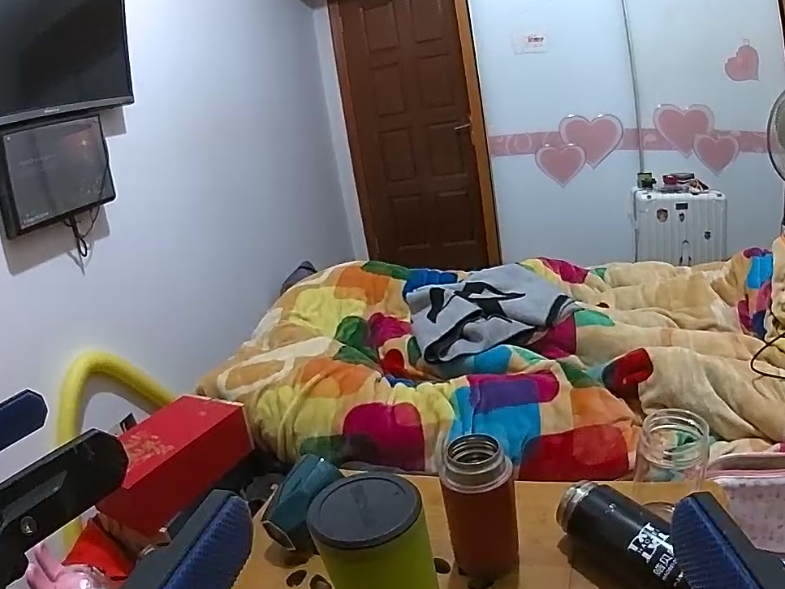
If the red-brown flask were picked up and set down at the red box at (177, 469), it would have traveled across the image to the left.
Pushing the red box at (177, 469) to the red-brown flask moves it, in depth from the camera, closer
